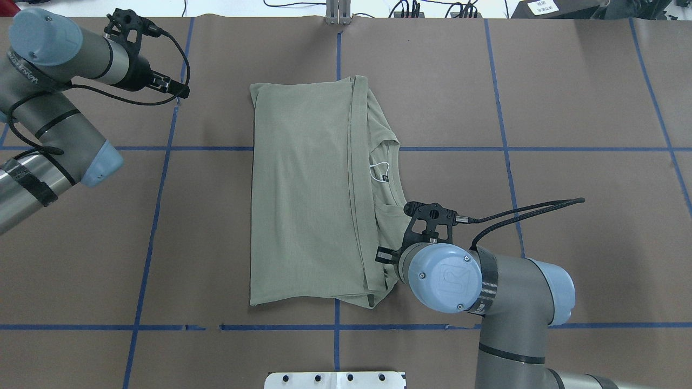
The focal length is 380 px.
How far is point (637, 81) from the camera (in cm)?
97.7
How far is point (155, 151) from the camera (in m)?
0.893
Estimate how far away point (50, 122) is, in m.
0.576
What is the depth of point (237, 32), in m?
1.022
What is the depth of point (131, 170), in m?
0.873
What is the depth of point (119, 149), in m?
0.893
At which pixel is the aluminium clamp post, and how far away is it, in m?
(338, 11), 0.990 m
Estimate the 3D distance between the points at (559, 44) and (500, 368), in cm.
93.1
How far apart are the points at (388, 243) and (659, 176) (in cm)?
66.4
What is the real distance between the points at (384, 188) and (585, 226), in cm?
45.4
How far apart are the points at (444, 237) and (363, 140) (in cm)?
29.1
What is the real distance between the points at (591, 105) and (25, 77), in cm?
115.3
